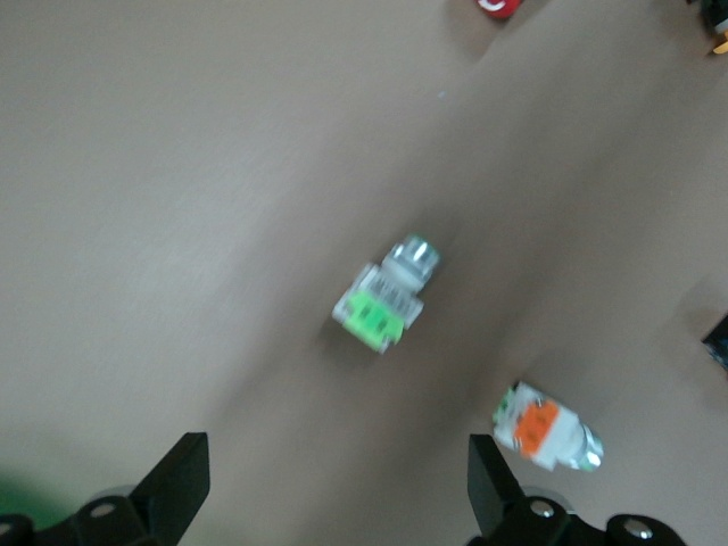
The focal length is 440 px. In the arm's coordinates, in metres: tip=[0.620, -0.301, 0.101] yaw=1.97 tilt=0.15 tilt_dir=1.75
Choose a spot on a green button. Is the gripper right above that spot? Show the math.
Green button: pixel (383, 298)
Going straight down, the gripper lands at: (324, 358)
Offset right in the image ≈ 0.033 m
Offset up in the image ≈ 0.040 m
Image right, in the arm's axes = (cos(yaw), sin(yaw)) = (cos(1.97), sin(1.97)) = (-0.389, 0.921)
Image up, in the arm's axes = (-sin(yaw), cos(yaw)) = (-0.921, -0.389)
Move = offset right × image right + offset up × image up = 0.033 × (-0.389, 0.921) + 0.040 × (-0.921, -0.389) = (-0.050, 0.015) m
Goal = tip + move = (0.620, -0.301) + (-0.050, 0.015) = (0.570, -0.286) m
Length of the move = √((-0.050)² + 0.015²) = 0.052 m
Lined up (within 0.02 m)? 0.052 ≥ 0.02, so no
